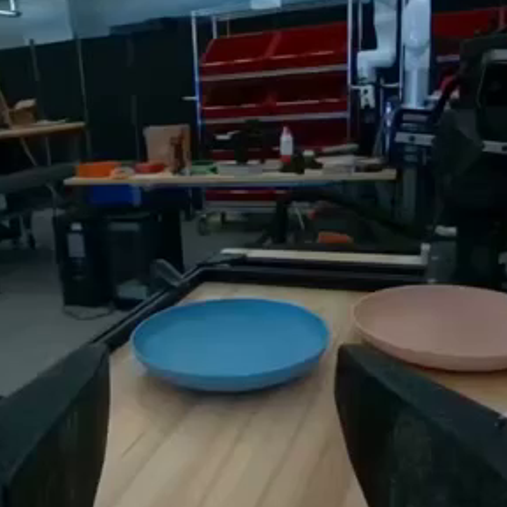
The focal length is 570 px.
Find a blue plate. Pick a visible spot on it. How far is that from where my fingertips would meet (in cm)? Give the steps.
Where the fingertips would meet: at (234, 376), depth ≈ 11.0 cm
Blue plate: at (242, 344), depth ≈ 61.0 cm
Forward = object depth − fingertip depth = 61.0 − 11.0 = 50.0 cm
Right of the fingertips ≈ 5.5 cm
Down from the fingertips ≈ 5.3 cm
Total distance = √(forward² + right² + down²) = √(50.0² + 5.5² + 5.3²) = 50.6 cm
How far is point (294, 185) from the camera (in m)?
3.00
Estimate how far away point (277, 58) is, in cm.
347.2
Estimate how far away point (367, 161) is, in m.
3.09
